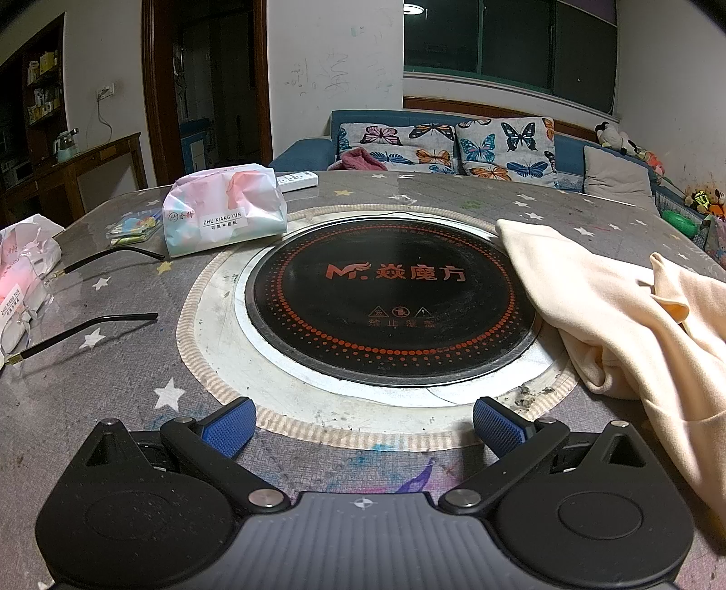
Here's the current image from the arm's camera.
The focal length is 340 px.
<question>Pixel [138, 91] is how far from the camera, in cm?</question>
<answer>143.1 cm</answer>
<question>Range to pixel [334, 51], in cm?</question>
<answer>144.0 cm</answer>
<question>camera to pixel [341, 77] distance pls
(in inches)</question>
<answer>60.6 in</answer>
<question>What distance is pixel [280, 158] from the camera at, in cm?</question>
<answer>118.4 cm</answer>
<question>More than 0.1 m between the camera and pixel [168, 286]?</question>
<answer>yep</answer>
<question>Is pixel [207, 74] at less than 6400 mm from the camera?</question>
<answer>yep</answer>
